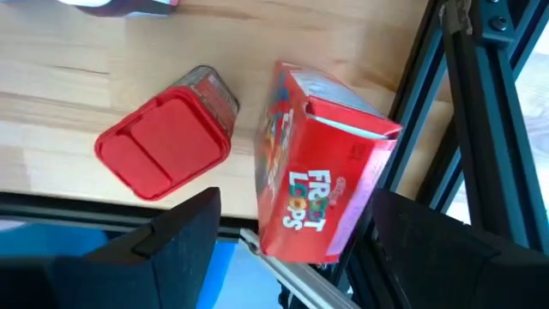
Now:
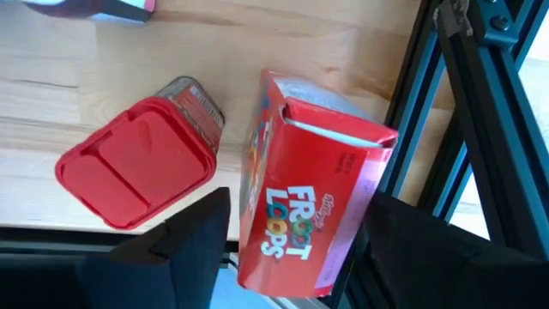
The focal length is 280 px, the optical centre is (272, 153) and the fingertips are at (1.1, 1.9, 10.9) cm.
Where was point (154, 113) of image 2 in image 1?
[179, 101]
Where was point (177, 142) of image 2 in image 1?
[197, 126]
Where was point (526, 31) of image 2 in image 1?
[529, 33]
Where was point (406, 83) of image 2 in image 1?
[410, 78]
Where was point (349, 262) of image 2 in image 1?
[353, 236]
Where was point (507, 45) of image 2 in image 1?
[503, 45]
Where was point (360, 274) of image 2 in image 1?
[361, 254]
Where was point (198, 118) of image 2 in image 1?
[216, 105]
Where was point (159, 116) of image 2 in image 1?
[183, 103]
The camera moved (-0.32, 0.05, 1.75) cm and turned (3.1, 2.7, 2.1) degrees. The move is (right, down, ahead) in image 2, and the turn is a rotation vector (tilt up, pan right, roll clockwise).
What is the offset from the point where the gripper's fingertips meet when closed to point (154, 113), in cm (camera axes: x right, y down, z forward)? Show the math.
Match in image 1: (179, 101)
Lens distortion: small
Corrected for the turn = (179, 101) rotated by (-3.1, -2.7, -2.1) degrees = (163, 119)
Disparity in x = 163 - 154 = 9 px, too small to triangulate
Depth by eye ≈ 11.6 cm
Right of the camera = (x - centre x) × depth / focal length = (154 - 272) × 11.6 / 280 = -4.9 cm
Down from the camera = (y - centre y) × depth / focal length = (113 - 153) × 11.6 / 280 = -1.7 cm
Offset = (right, down, depth) - fingertips = (-4.9, -1.7, 11.6) - (1.1, 1.9, 10.9) = (-6.0, -3.6, 0.7) cm
Would the fingertips close on that exact spot? no
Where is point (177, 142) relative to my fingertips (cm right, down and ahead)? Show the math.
Match in image 1: (197, 126)
Lens distortion: small
Corrected for the turn = (197, 126) rotated by (-3.1, -2.7, -2.1) degrees = (182, 144)
Disparity in x = 182 - 177 = 5 px, too small to triangulate
Depth by eye ≈ 12.1 cm
Right of the camera = (x - centre x) × depth / focal length = (177 - 272) × 12.1 / 280 = -4.1 cm
Down from the camera = (y - centre y) × depth / focal length = (142 - 153) × 12.1 / 280 = -0.5 cm
Offset = (right, down, depth) - fingertips = (-4.1, -0.5, 12.1) - (1.1, 1.9, 10.9) = (-5.2, -2.4, 1.2) cm
Would the fingertips close on that exact spot? no
